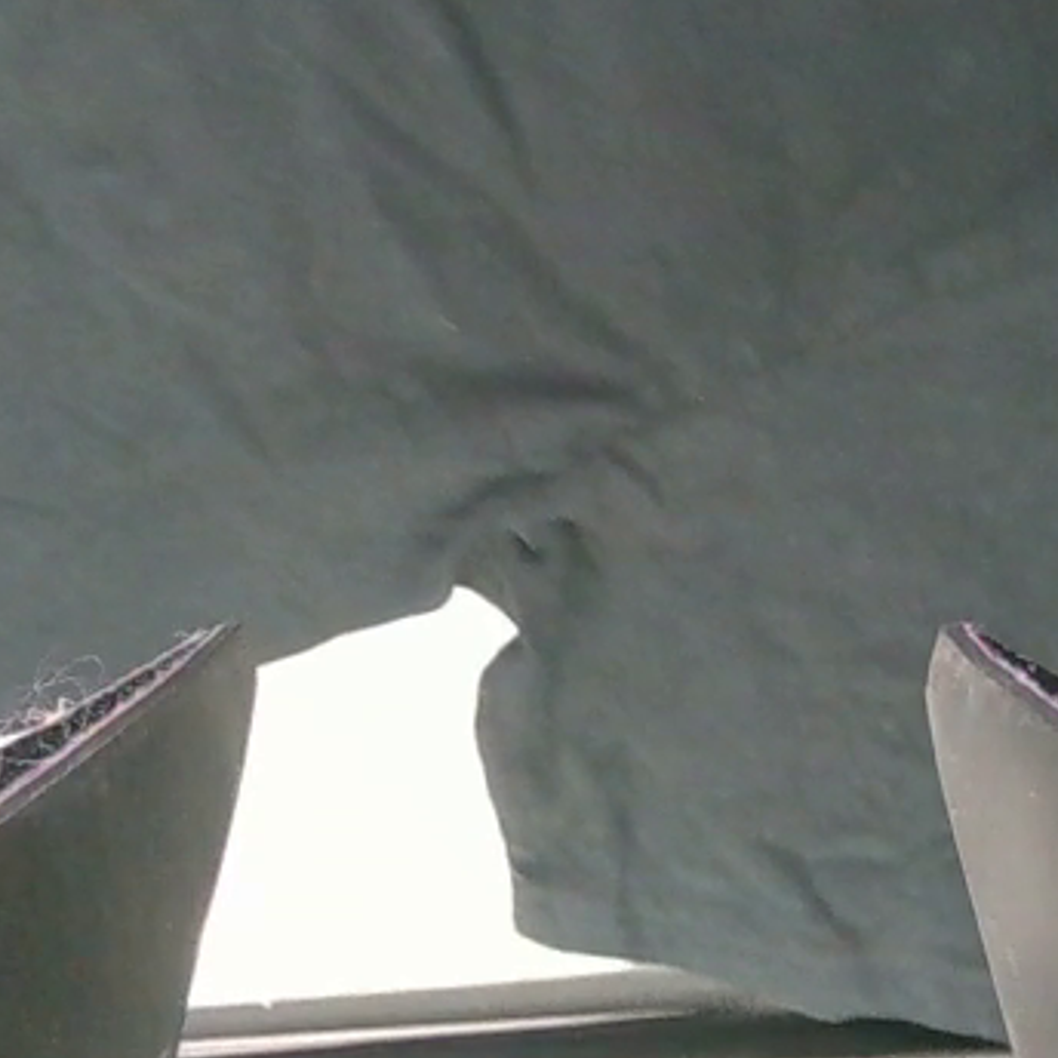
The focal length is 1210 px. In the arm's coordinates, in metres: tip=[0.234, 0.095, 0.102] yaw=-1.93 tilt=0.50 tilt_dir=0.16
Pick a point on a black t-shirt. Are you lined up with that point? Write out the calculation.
Black t-shirt: at (764, 219)
Spot straight below the gripper: (716, 404)
Offset right in the picture ≈ 0.007 m
Offset up in the picture ≈ 0.036 m
Picture right, in the arm's axes = (cos(yaw), sin(yaw)) = (cos(-1.93), sin(-1.93)) = (-0.352, -0.936)
Picture up, in the arm's axes = (-sin(yaw), cos(yaw)) = (0.936, -0.352)
Move = offset right * picture right + offset up * picture up = 0.007 * (-0.352, -0.936) + 0.036 * (0.936, -0.352) = (0.031, -0.019) m
Goal = tip + move = (0.234, 0.095) + (0.031, -0.019) = (0.265, 0.076) m
Distance to move = sqrt(0.031^2 + (-0.019)^2) = 0.036 m
Lined up (within 0.02 m)? 0.036 >= 0.02, so no
